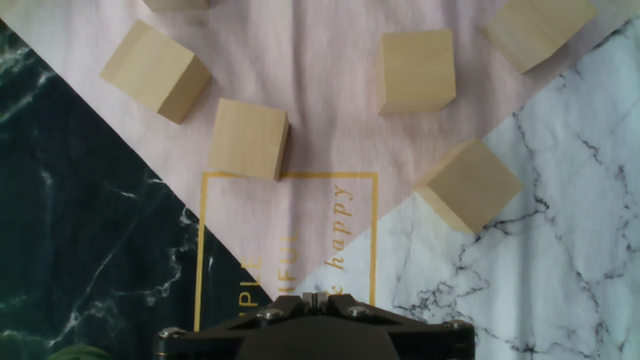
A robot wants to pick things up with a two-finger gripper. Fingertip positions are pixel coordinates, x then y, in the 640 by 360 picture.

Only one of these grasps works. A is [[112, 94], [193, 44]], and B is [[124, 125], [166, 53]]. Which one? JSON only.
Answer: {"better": "A", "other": "finger_hits_object"}

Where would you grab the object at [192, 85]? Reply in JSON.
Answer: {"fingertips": [[159, 124], [161, 27]]}

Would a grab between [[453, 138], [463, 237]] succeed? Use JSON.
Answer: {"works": true}

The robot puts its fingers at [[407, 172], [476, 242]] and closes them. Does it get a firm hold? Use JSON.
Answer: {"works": true}

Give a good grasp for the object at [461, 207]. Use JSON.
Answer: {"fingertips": [[453, 235], [467, 137]]}

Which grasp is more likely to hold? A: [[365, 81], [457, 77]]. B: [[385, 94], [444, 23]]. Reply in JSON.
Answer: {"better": "A", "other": "finger_hits_object"}

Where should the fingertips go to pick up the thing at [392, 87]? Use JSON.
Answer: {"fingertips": [[410, 27], [413, 123]]}

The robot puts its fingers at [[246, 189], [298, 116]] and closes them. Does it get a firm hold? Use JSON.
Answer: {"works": true}

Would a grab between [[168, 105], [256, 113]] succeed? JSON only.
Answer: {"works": false, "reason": "finger_hits_object"}

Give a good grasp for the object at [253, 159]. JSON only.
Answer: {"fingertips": [[208, 135], [295, 152]]}

